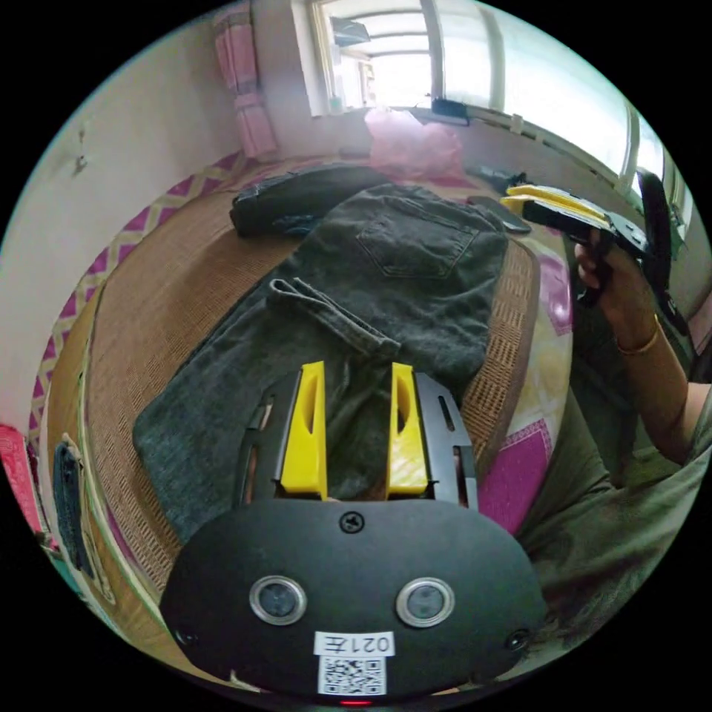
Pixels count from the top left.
Which sits closer to the camera, the point at [236, 434] or the point at [348, 272], in this frame?

point at [236, 434]

From where this photo was taken, how far away is the point at [473, 349] (millimetres)? Leave out the unit.

204

the camera and the point at [320, 264] more than 400 mm apart?

Nope.

Depth reading at the point at [363, 222] (millimetres)? Leave out the unit.

292

the depth at the point at [343, 417] (millimetres)? Leave out the unit.

186

Estimate, in the real 3D scene, the distance from the point at [363, 222] to the point at [236, 434]. In millimetres, please. Leave out the unit.

341

i need the depth for the point at [398, 230]
In millimetres, please. Leave out the unit.

281

